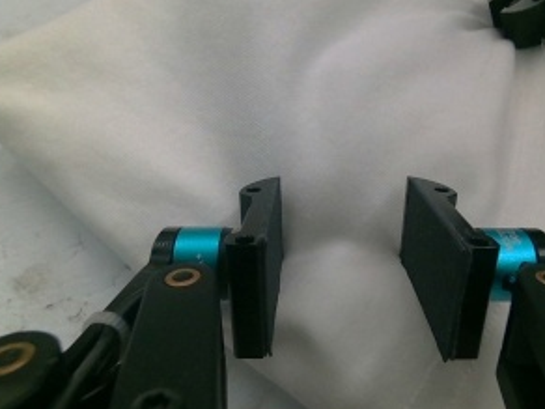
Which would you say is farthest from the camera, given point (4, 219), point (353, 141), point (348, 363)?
point (4, 219)

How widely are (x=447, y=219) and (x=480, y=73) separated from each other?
8.1cm

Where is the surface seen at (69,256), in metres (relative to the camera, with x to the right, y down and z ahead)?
(-0.058, 0.015, 0.122)

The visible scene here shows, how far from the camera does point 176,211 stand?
10.2 cm

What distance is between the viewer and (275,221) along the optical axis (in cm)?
8.8

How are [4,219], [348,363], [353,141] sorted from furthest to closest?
[4,219] → [353,141] → [348,363]

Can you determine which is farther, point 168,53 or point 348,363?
point 168,53

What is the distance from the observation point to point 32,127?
106mm

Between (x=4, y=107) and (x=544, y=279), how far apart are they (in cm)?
12.6

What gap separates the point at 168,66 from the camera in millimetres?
120

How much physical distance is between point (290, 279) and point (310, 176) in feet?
0.09

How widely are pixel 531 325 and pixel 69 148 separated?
106mm

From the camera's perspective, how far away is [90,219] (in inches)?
4.09

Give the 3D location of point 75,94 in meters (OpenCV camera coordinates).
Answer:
(-0.051, -0.029, 0.111)

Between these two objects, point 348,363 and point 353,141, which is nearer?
point 348,363

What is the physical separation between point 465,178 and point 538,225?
0.076 feet

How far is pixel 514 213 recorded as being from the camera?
10.5 cm

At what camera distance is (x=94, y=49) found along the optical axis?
0.389ft

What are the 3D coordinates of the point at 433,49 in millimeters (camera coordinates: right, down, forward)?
(56, -54, 136)

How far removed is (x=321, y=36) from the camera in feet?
0.43

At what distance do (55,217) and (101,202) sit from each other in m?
0.04

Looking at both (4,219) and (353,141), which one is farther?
(4,219)

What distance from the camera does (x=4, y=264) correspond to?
122 mm
